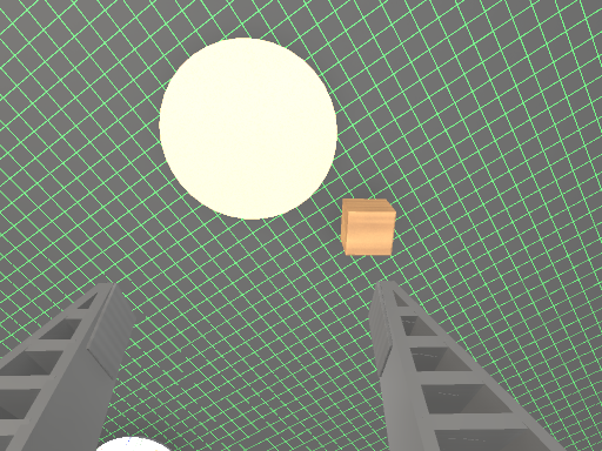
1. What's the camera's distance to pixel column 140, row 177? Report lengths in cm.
22.3 centimetres
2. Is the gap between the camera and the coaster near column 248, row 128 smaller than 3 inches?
Nope
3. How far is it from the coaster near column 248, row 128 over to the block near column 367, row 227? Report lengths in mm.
88 millimetres
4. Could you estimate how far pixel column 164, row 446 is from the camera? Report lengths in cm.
29.7 centimetres
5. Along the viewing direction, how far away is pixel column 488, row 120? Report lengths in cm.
21.6 centimetres
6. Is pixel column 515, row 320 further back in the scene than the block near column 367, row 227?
Yep
